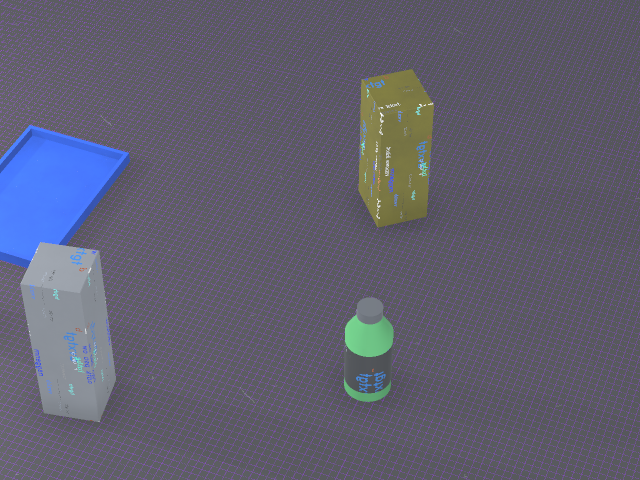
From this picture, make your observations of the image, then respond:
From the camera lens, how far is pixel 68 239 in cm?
205.0

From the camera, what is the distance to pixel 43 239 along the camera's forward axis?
2051mm

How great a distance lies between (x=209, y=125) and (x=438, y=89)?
1.105ft

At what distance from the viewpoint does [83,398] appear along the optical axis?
5.933 feet

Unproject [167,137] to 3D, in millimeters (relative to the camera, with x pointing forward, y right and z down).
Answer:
(2205, -213, -143)

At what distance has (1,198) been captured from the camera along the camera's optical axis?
210.8 cm

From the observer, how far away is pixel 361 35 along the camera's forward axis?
237.8 cm

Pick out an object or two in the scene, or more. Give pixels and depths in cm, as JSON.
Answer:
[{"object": "bottle", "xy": [368, 352], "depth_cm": 179.8}]

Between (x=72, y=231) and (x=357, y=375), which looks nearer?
(x=357, y=375)

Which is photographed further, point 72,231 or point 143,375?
point 72,231

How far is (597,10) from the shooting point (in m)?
2.425

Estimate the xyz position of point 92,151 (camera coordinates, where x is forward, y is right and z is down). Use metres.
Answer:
(2.175, -0.313, -0.122)

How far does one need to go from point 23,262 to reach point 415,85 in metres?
0.545

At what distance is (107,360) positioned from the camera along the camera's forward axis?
6.003ft

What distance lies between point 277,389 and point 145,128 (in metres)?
0.520

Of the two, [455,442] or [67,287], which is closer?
[67,287]

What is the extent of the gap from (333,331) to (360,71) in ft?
1.710

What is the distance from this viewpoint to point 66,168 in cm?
215.2
